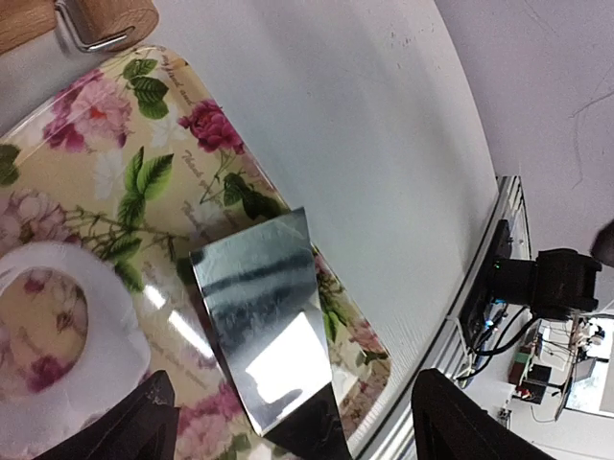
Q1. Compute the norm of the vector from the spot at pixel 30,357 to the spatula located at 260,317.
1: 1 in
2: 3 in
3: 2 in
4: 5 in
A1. 4

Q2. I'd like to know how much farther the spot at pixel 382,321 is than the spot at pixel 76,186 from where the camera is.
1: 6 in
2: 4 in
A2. 1

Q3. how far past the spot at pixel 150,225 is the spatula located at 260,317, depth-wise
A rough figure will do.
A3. 1 in

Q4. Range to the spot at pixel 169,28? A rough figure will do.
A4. 6 in

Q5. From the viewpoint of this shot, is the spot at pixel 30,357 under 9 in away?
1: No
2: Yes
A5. 2

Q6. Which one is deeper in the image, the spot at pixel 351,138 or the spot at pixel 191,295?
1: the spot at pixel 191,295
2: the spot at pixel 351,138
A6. 2

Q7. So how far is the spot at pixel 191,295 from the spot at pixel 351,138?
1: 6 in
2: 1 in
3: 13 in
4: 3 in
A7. 1

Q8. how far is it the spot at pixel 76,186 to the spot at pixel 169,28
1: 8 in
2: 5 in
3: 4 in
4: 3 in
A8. 3

